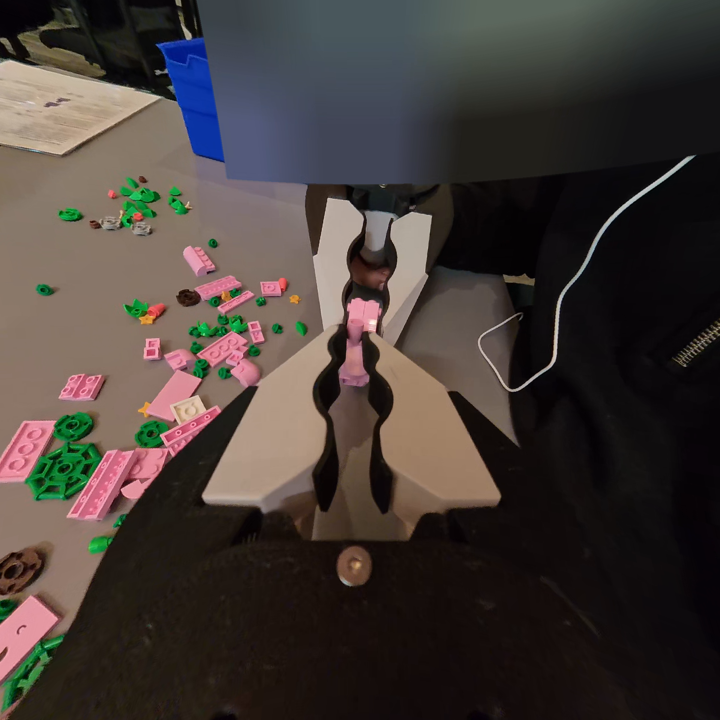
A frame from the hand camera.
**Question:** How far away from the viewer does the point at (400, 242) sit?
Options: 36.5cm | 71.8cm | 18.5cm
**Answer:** 18.5cm

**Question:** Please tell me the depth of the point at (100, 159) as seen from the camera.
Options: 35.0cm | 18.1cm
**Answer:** 35.0cm

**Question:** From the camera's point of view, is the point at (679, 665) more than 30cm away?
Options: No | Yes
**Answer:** No

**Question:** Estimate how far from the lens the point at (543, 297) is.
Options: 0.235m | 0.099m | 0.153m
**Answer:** 0.235m

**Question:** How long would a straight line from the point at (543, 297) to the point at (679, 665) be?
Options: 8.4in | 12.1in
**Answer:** 8.4in

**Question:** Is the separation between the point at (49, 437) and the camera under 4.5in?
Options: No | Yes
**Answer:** No

